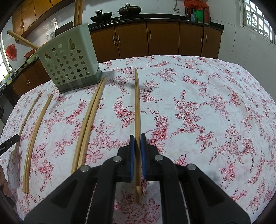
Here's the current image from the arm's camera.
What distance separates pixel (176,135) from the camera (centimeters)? 13.1 cm
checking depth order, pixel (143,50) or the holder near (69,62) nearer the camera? The holder near (69,62)
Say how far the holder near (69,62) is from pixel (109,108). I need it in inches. 5.7 in
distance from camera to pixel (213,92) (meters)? 0.180 m
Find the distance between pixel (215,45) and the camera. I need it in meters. 1.029 m
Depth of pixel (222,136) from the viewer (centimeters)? 11.5 cm
